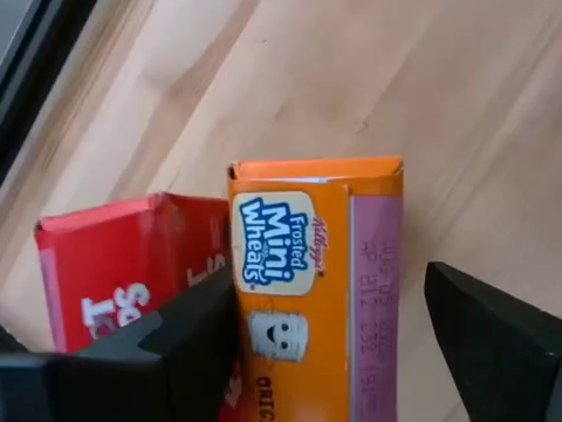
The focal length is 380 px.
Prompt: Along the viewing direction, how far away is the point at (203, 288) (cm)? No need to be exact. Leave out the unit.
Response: 8

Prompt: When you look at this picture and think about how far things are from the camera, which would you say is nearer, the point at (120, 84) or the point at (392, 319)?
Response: point at (392, 319)

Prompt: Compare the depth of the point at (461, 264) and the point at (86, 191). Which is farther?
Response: point at (86, 191)

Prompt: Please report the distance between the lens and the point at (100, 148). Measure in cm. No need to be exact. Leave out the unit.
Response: 24

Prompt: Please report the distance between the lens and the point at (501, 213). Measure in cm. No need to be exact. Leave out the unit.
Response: 18

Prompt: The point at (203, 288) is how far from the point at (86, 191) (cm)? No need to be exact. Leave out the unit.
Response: 19

